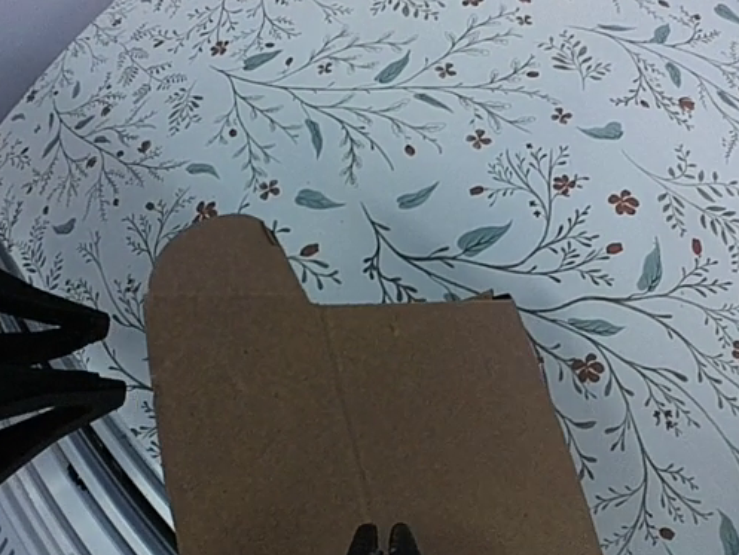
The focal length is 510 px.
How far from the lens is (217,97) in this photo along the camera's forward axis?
0.358 metres

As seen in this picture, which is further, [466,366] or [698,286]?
[698,286]

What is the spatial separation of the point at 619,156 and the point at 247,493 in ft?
0.862

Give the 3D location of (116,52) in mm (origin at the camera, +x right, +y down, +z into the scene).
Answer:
(-251, -223, 426)

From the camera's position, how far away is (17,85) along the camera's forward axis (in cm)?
46.8

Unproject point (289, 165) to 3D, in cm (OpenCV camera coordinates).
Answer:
(-5.1, -7.1, 31.6)

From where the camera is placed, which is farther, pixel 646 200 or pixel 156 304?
pixel 646 200

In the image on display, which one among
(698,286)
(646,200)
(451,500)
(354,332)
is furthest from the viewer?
(646,200)

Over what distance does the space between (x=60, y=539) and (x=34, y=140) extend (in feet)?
1.190

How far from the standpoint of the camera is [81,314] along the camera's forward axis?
0.585 feet

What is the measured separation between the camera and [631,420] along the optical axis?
21.6 centimetres

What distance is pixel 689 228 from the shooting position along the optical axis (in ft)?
0.791

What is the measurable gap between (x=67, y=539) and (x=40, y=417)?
0.544 ft

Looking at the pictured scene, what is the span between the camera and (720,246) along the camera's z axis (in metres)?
0.233

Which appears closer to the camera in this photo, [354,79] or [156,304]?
[156,304]

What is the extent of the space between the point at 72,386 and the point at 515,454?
150 millimetres

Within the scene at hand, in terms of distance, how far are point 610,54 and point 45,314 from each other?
0.355m

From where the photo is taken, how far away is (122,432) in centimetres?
27.5

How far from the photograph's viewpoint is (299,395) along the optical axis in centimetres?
13.9

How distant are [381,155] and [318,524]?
0.757ft

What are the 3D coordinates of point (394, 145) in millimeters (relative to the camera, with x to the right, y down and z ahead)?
(15, -81, 303)

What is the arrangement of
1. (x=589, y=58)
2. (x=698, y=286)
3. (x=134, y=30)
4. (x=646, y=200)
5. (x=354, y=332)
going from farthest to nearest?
(x=134, y=30), (x=589, y=58), (x=646, y=200), (x=698, y=286), (x=354, y=332)

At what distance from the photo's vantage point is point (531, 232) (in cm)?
26.2
